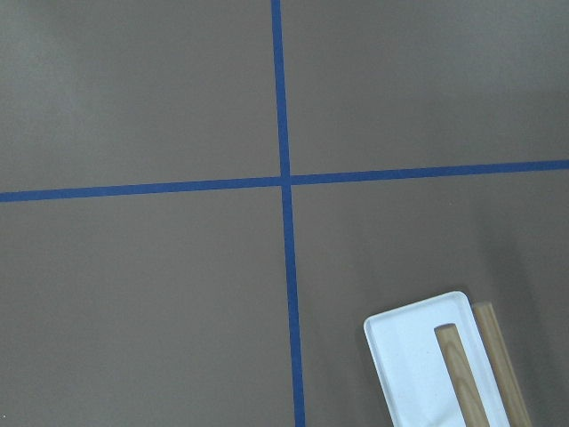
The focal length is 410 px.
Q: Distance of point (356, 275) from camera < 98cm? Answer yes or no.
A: Yes.
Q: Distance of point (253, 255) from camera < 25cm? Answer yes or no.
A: No.
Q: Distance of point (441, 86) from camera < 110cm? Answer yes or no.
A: Yes.
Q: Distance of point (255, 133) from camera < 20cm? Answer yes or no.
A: No.
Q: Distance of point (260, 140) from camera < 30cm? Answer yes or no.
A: No.
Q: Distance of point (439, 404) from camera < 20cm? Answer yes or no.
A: No.
